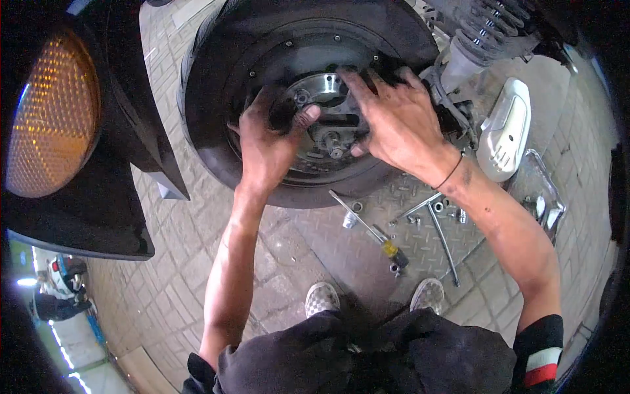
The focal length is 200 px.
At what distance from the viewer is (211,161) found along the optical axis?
1.033 ft

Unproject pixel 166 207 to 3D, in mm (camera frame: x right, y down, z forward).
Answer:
(-629, 52, 678)

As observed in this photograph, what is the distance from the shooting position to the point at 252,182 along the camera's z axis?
22.9 centimetres

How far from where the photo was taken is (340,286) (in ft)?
1.703

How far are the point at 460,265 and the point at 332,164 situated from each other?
482 mm

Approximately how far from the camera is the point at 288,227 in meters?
0.567

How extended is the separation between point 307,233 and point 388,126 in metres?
0.410

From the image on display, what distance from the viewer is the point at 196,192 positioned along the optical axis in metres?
0.645

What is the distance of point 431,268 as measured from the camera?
0.473 metres

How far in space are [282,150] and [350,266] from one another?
40.6 centimetres

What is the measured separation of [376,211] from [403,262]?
6.06 inches

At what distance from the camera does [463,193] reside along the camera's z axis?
0.173 meters

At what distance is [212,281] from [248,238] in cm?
10.1

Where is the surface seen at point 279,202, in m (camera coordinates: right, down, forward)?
(-0.081, 0.016, 0.438)

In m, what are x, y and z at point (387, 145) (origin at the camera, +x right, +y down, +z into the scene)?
(0.080, -0.056, 0.214)

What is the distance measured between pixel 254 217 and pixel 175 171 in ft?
0.519

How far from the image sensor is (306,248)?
0.554m

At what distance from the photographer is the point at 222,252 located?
0.823 feet
